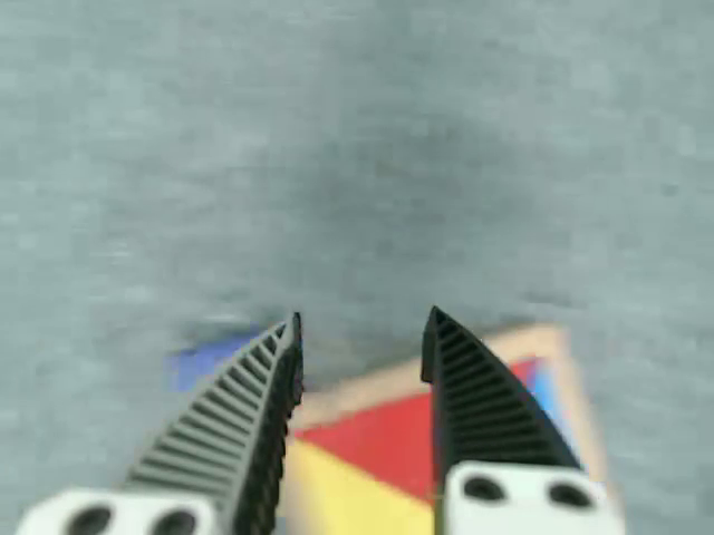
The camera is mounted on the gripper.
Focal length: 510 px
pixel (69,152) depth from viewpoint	0.181 m.
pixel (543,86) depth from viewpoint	0.179 m.
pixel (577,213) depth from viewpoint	0.180 m.
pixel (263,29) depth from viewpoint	0.174 m.
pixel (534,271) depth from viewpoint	0.182 m.
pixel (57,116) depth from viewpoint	0.179 m.
